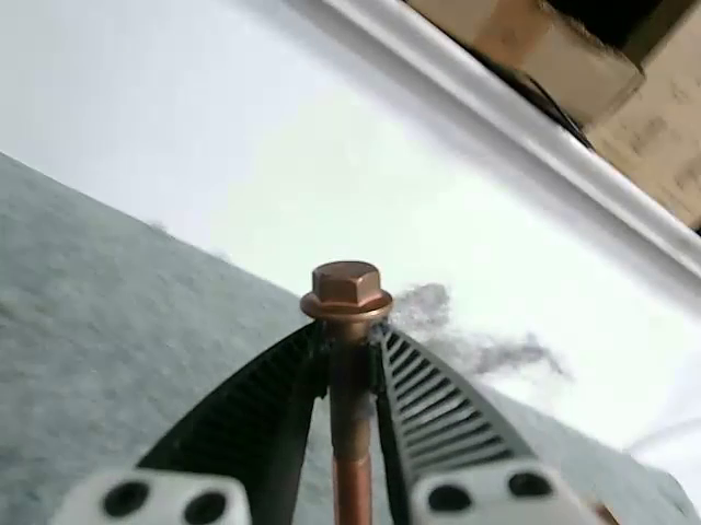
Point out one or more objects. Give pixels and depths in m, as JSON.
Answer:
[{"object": "bolt", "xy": [347, 293], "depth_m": 0.112}]

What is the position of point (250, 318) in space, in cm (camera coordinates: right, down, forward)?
(-8.7, 4.9, 43.5)

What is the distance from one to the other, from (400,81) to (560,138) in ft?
0.520

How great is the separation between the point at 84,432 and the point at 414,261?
0.354 meters

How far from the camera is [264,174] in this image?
1.498 feet

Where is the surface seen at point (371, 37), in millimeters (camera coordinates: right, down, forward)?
(19, -190, 417)

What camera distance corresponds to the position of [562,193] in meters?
0.516

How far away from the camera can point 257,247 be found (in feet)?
1.605

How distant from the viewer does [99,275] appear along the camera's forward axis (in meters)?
0.362

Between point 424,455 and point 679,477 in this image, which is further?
point 679,477

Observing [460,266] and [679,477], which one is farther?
[679,477]

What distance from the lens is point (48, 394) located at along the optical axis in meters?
0.252

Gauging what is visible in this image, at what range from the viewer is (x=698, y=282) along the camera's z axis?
1.974ft

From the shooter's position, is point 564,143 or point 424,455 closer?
point 424,455

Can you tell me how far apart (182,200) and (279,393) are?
390 millimetres

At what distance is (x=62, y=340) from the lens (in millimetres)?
289

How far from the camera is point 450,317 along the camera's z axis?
567mm

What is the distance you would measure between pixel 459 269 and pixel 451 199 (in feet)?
0.272
